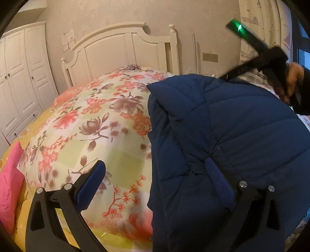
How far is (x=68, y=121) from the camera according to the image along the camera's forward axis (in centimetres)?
23.8

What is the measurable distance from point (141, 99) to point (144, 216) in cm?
26.4

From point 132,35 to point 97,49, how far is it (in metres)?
0.462

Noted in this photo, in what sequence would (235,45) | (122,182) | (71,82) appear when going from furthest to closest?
(71,82), (235,45), (122,182)

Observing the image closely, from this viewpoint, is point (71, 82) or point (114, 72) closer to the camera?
point (114, 72)

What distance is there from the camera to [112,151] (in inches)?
7.15

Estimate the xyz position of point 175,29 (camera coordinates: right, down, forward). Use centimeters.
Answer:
(21.2, -99.8, 89.3)

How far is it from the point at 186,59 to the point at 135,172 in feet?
4.141

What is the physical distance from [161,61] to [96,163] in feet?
4.088

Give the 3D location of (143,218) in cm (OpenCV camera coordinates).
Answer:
(-1.4, 11.1, 11.8)

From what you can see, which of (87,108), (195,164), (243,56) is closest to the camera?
(195,164)

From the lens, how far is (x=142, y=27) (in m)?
0.902

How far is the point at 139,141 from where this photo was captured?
0.699 feet

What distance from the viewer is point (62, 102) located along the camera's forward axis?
1.009m

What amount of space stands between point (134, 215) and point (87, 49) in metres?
1.632

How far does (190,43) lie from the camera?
96.4cm

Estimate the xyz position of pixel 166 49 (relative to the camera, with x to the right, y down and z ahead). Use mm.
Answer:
(121, -799, 1027)

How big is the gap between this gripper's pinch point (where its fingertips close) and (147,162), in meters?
0.063

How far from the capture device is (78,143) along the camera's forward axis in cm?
19.0

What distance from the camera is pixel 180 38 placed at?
94.9 cm

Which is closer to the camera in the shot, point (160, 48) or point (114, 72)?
point (114, 72)

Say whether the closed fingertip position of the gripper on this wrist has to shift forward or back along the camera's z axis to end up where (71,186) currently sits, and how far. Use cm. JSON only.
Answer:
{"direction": "back", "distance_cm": 6.6}

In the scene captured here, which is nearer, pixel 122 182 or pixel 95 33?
pixel 122 182

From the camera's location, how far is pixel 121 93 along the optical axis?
0.318 meters

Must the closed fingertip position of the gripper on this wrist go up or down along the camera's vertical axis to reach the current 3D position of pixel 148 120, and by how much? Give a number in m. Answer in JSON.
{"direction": "up", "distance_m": 0.051}

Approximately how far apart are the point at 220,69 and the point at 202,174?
4.504 feet

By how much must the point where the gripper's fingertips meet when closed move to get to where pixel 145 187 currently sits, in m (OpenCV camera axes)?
(-0.013, 0.048, 0.023)
